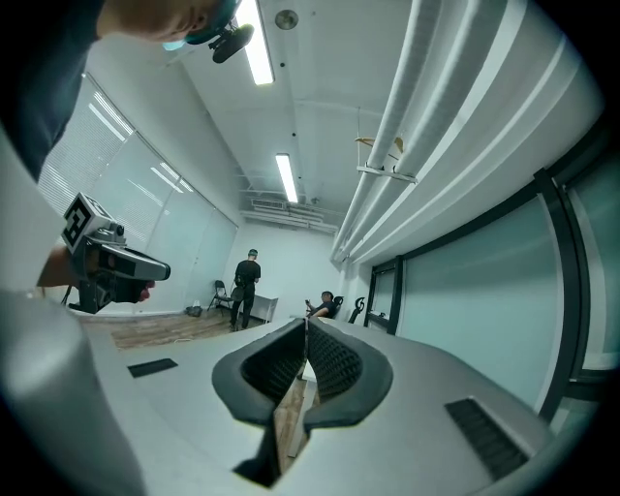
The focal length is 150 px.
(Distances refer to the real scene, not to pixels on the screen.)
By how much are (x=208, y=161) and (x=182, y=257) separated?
2018mm

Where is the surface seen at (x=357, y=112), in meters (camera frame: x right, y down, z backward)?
(0.600, -1.689, -1.431)

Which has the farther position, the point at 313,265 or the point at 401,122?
the point at 313,265

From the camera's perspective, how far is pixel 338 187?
2953 mm

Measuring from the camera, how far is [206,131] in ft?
6.82

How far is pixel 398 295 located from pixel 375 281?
949mm

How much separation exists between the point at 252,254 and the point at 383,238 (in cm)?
250.0

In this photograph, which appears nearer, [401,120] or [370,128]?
[401,120]

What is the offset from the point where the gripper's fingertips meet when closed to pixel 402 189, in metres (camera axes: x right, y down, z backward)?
(0.706, -0.484, -0.862)

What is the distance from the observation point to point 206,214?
2798 millimetres

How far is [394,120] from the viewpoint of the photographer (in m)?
0.54

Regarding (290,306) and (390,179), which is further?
(290,306)

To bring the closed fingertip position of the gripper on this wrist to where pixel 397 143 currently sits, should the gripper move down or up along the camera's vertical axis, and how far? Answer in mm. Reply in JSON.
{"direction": "up", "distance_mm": 693}

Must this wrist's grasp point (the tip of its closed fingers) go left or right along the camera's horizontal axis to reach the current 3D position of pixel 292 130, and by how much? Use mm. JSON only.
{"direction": "left", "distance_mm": 294}

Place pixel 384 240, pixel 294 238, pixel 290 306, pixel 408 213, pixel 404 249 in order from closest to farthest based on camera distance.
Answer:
pixel 408 213
pixel 404 249
pixel 384 240
pixel 290 306
pixel 294 238

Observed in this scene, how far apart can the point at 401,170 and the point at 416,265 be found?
3.884 ft

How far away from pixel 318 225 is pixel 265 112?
265.0cm

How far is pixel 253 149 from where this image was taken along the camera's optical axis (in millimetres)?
2504

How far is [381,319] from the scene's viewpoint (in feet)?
6.25

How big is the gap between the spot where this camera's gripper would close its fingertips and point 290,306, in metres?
3.86

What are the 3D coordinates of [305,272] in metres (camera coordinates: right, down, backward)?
(-0.130, 0.710, -3.840)

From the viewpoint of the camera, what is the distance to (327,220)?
3.93 metres

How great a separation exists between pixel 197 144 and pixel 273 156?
5.004ft

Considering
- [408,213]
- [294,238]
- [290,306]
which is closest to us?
[408,213]

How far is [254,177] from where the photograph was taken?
129.55 inches

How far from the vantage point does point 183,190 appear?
2107 mm

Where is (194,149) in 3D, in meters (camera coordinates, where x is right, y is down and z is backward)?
(-2.159, -1.790, -2.001)
